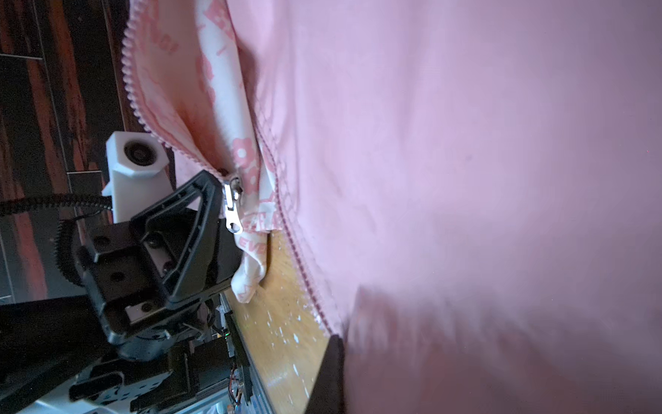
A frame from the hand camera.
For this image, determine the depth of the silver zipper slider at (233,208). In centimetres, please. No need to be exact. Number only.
15

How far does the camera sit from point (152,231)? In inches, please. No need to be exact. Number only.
7

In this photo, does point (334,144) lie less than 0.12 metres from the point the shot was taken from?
Yes.

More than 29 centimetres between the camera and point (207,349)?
Yes.

